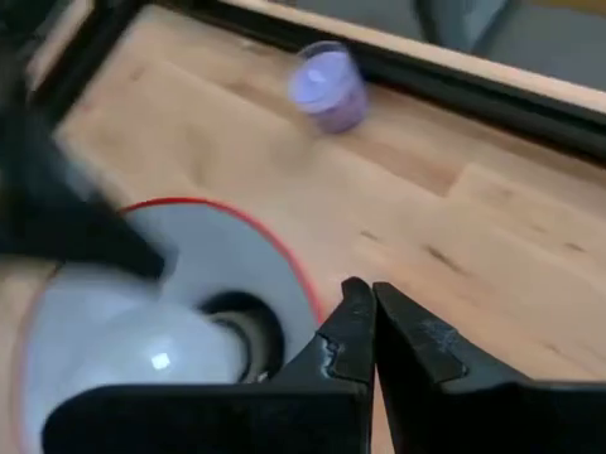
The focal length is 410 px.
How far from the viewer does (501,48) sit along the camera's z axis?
282 millimetres

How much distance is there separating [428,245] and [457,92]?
0.328 ft

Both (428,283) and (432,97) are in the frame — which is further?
(432,97)

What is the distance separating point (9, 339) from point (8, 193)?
400 millimetres

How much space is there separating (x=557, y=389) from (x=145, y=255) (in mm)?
128

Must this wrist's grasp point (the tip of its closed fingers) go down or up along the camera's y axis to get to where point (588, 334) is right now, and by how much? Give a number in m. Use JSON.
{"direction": "down", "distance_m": 0.034}

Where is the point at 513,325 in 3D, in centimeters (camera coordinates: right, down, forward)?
(11.1, 5.2, 20.6)

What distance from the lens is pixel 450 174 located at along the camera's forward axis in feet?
0.825

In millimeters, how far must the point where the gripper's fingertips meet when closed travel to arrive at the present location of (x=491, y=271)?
142

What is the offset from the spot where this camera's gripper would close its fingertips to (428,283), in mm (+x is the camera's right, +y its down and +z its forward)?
(55, 14, 128)

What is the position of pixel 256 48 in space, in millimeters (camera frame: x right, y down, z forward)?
(-42, -168, 389)

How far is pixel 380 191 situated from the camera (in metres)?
0.273

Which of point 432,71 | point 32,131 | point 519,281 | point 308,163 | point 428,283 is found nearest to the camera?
point 32,131

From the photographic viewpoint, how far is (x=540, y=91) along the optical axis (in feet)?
0.752

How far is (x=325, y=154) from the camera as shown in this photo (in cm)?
30.7

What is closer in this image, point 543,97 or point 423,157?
point 543,97

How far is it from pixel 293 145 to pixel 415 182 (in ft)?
0.358

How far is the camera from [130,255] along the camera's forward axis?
135 millimetres

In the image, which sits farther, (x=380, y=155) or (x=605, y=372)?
(x=380, y=155)

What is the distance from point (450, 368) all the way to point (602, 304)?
18.1 centimetres

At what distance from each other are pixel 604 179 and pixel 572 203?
0.020 m

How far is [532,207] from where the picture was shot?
0.723 feet

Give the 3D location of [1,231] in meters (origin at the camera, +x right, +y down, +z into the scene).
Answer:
(-0.081, 0.001, 0.116)

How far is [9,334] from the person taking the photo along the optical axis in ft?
1.418

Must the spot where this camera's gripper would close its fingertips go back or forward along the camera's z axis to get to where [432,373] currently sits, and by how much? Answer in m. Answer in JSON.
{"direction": "back", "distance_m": 0.049}

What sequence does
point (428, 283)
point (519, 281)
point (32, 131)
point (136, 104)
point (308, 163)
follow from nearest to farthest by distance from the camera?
point (32, 131) < point (519, 281) < point (428, 283) < point (308, 163) < point (136, 104)

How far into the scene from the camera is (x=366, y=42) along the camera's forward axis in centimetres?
29.3
